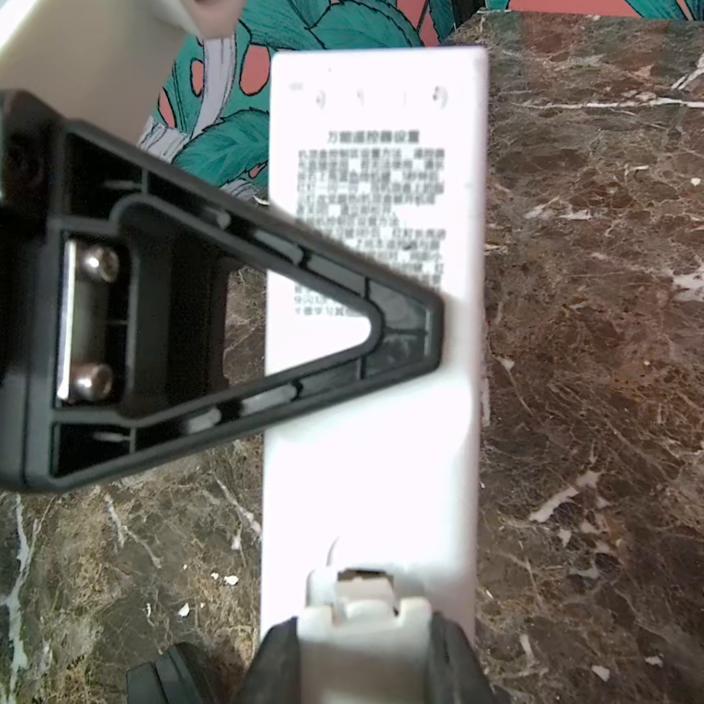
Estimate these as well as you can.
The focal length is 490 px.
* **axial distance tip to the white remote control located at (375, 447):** 1.0 inches
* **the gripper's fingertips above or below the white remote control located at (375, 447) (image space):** below
